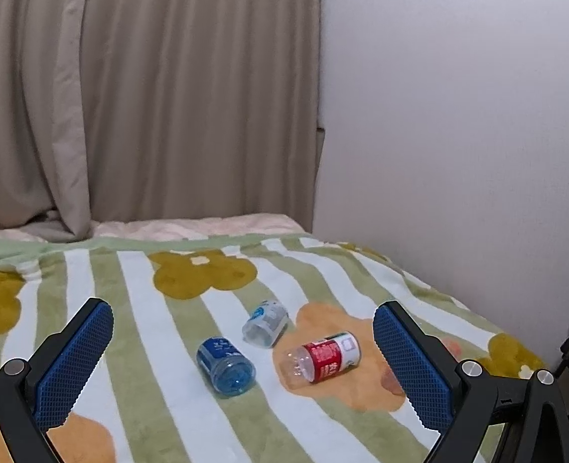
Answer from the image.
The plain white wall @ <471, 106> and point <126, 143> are 970 millimetres apart.
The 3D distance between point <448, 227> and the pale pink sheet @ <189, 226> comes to 809 millimetres.
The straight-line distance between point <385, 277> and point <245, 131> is 639 millimetres.
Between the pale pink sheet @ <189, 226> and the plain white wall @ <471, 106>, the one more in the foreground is the plain white wall.
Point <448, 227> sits 779 millimetres from the camera.
